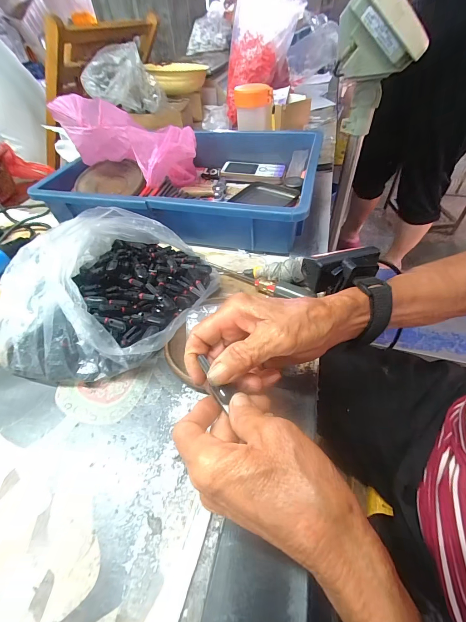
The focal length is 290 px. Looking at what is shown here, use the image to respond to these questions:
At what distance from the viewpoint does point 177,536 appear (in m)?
0.21

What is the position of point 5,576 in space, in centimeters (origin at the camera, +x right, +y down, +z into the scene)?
(-15.9, 18.6, 20.2)

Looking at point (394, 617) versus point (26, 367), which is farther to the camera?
point (26, 367)

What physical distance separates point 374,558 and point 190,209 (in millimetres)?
373

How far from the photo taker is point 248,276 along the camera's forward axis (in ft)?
1.27

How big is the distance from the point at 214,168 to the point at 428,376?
20.07 inches

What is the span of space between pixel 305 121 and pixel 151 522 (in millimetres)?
856

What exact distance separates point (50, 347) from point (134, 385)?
0.09 m

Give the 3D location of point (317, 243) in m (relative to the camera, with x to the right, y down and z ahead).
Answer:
(0.122, -0.097, 0.415)

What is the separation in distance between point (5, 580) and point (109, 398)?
0.451 ft

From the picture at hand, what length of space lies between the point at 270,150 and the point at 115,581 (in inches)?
24.55

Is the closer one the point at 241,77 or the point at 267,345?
the point at 267,345

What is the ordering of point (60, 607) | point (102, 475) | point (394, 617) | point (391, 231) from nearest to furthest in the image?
1. point (394, 617)
2. point (60, 607)
3. point (102, 475)
4. point (391, 231)

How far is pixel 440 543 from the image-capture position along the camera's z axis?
24.0 cm

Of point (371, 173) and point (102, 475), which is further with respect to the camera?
point (371, 173)

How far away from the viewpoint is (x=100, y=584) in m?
0.19

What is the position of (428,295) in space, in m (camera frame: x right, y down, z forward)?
(0.177, -0.014, 0.262)

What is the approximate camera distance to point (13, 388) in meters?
0.30

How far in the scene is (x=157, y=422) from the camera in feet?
0.88

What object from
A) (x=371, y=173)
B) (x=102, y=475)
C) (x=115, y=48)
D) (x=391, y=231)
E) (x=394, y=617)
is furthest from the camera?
(x=391, y=231)

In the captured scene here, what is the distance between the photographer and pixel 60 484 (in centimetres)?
23.7

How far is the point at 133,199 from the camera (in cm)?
39.8

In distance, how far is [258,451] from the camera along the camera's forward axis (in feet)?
0.49
